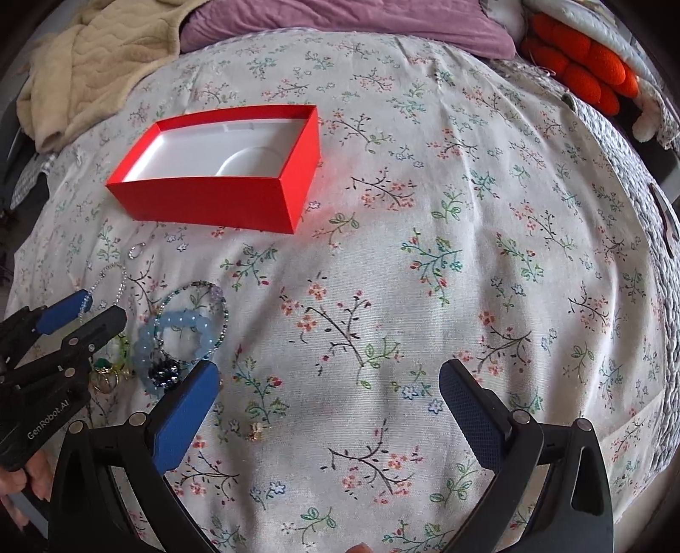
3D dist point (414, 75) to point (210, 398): 40.5 centimetres
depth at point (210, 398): 9.2 centimetres
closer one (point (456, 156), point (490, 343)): point (490, 343)
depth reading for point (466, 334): 15.5 centimetres
